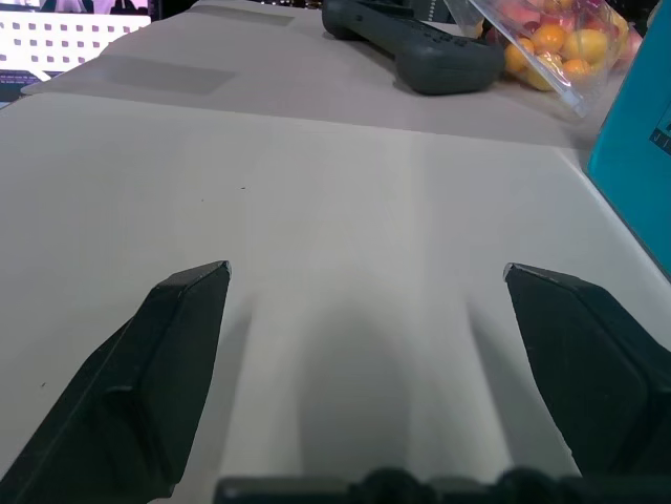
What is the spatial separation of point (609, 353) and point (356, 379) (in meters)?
0.066

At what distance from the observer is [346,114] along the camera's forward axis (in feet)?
0.867

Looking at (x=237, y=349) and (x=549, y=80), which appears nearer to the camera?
(x=237, y=349)

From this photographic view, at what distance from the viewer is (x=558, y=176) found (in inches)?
8.84

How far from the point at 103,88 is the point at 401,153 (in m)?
0.203

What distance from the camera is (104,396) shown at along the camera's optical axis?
0.058 meters

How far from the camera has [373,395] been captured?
4.46 inches

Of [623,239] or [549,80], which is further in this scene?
[549,80]

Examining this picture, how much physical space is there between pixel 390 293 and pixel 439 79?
211 mm

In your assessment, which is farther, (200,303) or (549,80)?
(549,80)

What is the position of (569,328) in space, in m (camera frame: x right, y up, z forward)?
(0.044, -0.014, 0.077)

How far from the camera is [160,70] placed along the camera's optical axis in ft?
1.007

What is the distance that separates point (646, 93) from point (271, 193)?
0.188 metres

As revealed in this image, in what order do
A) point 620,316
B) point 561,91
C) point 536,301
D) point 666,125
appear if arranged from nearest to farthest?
1. point 620,316
2. point 536,301
3. point 666,125
4. point 561,91

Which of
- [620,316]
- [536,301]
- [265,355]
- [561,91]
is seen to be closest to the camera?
[620,316]

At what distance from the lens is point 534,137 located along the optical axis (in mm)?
265

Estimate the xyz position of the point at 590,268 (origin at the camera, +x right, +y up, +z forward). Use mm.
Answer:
(104, -5, 167)

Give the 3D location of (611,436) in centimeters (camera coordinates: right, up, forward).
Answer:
(4.5, -2.9, 6.6)

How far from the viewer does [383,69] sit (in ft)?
1.145

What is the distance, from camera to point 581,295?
0.246 ft

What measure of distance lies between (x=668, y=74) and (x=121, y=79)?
32.2 centimetres

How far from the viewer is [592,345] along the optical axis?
0.070m

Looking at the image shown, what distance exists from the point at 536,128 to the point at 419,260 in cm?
18.0
